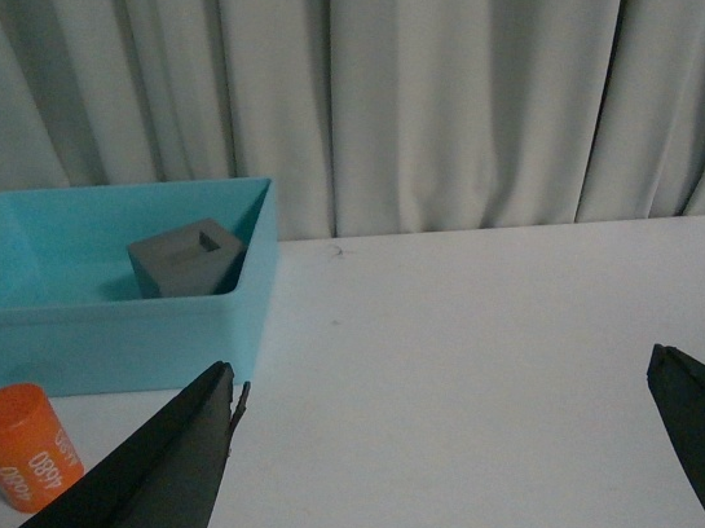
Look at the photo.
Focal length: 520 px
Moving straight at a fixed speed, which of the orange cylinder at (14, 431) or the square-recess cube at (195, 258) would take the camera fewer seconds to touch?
the orange cylinder
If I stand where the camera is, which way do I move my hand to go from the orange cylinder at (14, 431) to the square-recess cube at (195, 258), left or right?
right
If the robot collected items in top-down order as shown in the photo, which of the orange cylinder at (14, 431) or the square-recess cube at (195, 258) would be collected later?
the orange cylinder
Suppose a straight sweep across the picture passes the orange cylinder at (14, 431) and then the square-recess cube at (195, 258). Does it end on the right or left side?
right
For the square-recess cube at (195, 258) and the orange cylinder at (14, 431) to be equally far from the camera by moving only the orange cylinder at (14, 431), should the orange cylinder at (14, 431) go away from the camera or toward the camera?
away from the camera
